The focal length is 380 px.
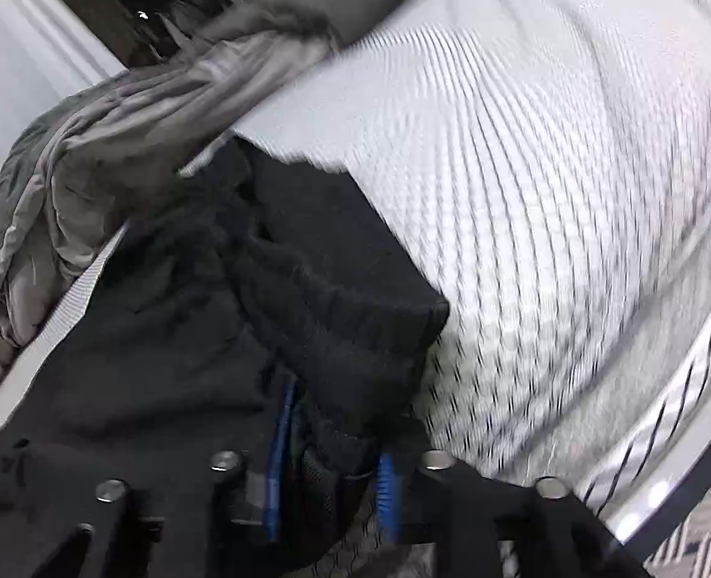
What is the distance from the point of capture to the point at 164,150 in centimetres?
66.5

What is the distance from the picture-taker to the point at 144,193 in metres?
0.723

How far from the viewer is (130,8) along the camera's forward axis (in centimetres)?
229.1

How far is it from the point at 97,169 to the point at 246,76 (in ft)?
1.180

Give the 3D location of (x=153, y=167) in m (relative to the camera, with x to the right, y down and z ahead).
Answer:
(-0.420, -0.257, 0.684)

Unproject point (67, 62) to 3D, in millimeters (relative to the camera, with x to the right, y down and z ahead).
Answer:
(-1294, -1050, 1128)

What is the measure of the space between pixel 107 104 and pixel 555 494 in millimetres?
809

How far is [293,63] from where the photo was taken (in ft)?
2.147

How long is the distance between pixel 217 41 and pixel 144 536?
928 mm

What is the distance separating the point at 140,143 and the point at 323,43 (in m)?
0.412

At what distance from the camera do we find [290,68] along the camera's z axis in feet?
2.147

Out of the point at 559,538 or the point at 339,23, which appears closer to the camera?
the point at 559,538

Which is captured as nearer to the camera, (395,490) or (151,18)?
(395,490)

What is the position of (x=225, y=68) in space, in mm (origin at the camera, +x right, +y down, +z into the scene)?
(-255, -450, 645)

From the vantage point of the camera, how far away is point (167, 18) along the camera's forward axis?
98.48 inches

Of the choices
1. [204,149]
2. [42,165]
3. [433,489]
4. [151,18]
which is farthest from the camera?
[151,18]

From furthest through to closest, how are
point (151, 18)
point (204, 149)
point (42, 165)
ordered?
point (151, 18) > point (204, 149) > point (42, 165)

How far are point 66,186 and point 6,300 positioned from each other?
309mm

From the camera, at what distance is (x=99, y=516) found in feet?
0.171

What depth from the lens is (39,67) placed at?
3.470ft

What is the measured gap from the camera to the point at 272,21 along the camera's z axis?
2.089ft

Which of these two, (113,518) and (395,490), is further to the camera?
(395,490)

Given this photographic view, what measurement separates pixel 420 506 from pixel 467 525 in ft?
0.056
